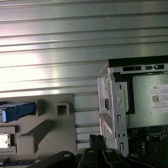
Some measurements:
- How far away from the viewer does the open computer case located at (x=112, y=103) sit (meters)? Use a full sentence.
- The open computer case located at (x=112, y=103) has a depth from the camera of 0.199 meters.
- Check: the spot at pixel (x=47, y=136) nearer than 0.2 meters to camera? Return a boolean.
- False
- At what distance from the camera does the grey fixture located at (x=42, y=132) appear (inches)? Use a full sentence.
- The camera sees the grey fixture located at (x=42, y=132) at a depth of 11.5 inches.
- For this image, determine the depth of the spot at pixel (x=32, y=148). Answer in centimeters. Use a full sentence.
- The spot at pixel (x=32, y=148) lies at roughly 22.2 centimeters from the camera.
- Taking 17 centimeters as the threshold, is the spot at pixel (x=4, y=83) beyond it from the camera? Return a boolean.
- True
